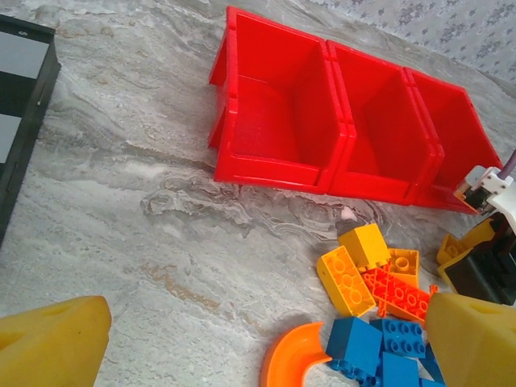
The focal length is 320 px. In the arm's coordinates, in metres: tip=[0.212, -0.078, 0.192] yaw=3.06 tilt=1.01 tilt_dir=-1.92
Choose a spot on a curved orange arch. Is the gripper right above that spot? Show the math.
Curved orange arch: pixel (294, 358)
Where the gripper would land: (172, 347)
Gap right in the picture ≈ 0.098 m
Gap up in the picture ≈ -0.006 m
Picture right, in the arm's axes = (cos(yaw), sin(yaw)) = (cos(3.06), sin(3.06)) = (-0.997, 0.082)
Picture up, in the arm's axes = (-sin(yaw), cos(yaw)) = (-0.082, -0.997)
Move = gap right × picture right + gap up × picture up = 0.098 × (-0.997, 0.082) + (-0.006) × (-0.082, -0.997) = (-0.097, 0.014) m
Goal = tip + move = (0.212, -0.078) + (-0.097, 0.014) = (0.115, -0.064) m
Distance to move = √((-0.097)² + 0.014²) = 0.098 m
Lined up (within 0.02 m)? 0.098 ≥ 0.02, so no
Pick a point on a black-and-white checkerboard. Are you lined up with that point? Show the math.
Black-and-white checkerboard: pixel (20, 97)
Where the gripper would land: (172, 347)
Gap right in the picture ≈ -0.144 m
Gap up in the picture ≈ 0.165 m
Picture right, in the arm's axes = (cos(yaw), sin(yaw)) = (cos(3.06), sin(3.06)) = (-0.997, 0.082)
Picture up, in the arm's axes = (-sin(yaw), cos(yaw)) = (-0.082, -0.997)
Move = gap right × picture right + gap up × picture up = -0.144 × (-0.997, 0.082) + 0.165 × (-0.082, -0.997) = (0.130, -0.176) m
Goal = tip + move = (0.212, -0.078) + (0.130, -0.176) = (0.342, -0.254) m
Distance to move = √(0.130² + (-0.176)²) = 0.219 m
Lined up (within 0.02 m)? 0.219 ≥ 0.02, so no
